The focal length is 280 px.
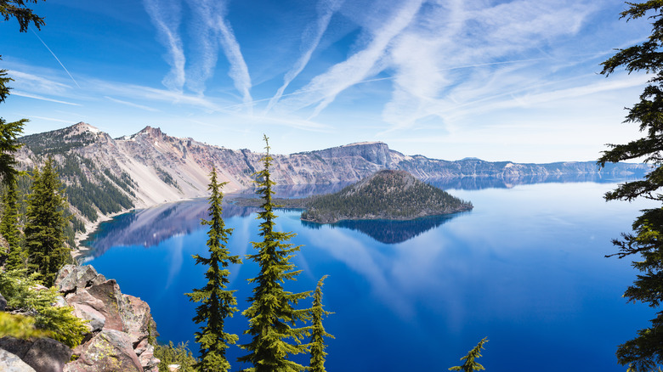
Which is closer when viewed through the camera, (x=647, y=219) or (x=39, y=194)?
(x=647, y=219)

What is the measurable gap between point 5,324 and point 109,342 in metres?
16.0

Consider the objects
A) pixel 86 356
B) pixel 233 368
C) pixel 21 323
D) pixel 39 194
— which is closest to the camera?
pixel 21 323

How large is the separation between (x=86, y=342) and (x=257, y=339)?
8748 millimetres

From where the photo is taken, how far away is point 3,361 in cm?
882

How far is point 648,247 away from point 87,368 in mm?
24270

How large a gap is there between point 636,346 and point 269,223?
643 inches

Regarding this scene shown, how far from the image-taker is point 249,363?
5522 centimetres

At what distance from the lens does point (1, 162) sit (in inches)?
440

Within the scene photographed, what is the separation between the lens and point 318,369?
22.3 m

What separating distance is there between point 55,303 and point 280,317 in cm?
1085

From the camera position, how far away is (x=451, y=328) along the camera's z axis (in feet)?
227

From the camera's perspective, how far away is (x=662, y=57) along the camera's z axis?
985 centimetres

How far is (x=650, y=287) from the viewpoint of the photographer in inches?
388

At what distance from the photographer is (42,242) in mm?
32375

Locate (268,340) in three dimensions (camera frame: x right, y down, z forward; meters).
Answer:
(-3.67, 8.94, 16.52)

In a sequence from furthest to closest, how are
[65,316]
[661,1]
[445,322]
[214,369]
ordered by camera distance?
1. [445,322]
2. [214,369]
3. [65,316]
4. [661,1]

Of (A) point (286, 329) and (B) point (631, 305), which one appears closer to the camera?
(A) point (286, 329)

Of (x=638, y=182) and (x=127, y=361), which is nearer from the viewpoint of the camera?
(x=638, y=182)

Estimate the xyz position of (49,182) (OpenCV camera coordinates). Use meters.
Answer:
(-32.20, -0.44, 32.56)

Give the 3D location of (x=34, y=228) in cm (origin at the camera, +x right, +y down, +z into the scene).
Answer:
(-3346, 474, 3209)

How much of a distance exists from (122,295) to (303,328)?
20526 millimetres

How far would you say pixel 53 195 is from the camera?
33031 mm
